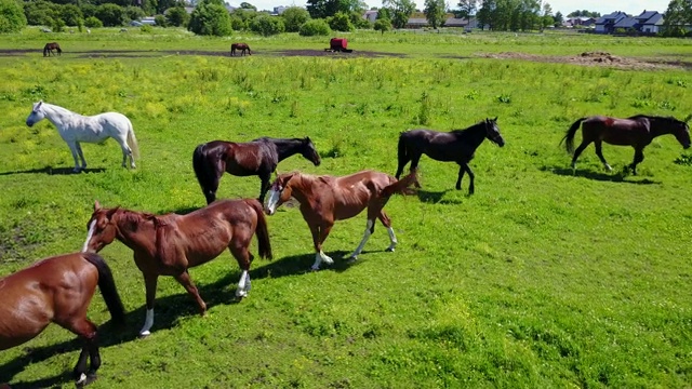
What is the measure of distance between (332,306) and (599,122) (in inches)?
427

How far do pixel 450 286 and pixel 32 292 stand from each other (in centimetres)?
587

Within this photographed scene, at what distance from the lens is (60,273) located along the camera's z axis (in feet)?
17.4

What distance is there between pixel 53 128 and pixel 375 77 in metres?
16.2

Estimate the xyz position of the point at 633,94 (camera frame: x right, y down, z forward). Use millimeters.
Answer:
(13639, -4752, 22703)

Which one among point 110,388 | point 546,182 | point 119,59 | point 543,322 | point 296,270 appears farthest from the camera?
point 119,59

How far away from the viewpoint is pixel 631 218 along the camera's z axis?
10883 millimetres

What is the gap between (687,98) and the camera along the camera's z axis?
21.8 meters

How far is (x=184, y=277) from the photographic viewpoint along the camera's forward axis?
668cm

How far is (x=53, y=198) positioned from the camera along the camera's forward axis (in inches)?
436

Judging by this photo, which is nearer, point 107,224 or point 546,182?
point 107,224

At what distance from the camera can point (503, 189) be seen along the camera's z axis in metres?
12.5

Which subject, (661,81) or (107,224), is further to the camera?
(661,81)

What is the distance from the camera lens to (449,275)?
8.42 m

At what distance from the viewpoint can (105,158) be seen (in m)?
14.2

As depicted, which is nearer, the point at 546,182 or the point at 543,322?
the point at 543,322

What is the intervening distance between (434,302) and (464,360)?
1.36 meters

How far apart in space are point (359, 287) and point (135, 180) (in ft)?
23.8

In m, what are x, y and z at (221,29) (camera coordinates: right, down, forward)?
(-17.00, -22.45, 65.06)

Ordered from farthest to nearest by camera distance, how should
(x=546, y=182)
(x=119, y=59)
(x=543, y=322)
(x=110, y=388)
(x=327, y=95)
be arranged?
1. (x=119, y=59)
2. (x=327, y=95)
3. (x=546, y=182)
4. (x=543, y=322)
5. (x=110, y=388)

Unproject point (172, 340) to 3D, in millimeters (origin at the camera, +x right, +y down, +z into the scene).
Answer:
(-2382, 2011, 6559)

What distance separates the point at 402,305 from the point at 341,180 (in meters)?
2.48

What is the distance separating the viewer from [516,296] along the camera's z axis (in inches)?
304
